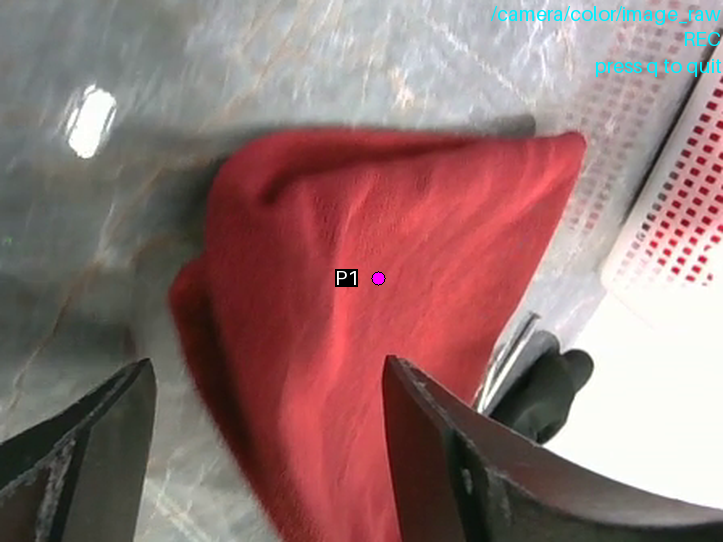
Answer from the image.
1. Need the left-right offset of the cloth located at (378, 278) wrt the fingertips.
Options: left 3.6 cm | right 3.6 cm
right 3.6 cm
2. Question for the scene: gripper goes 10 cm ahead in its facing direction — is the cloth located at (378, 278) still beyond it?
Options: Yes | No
No
